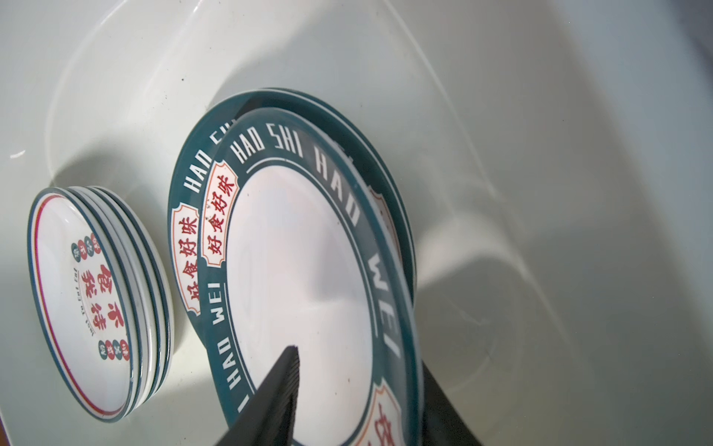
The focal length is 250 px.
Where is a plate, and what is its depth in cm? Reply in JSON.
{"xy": [75, 265], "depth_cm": 25.9}
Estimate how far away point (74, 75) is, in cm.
17.6
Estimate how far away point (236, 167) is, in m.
0.146
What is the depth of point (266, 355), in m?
0.163
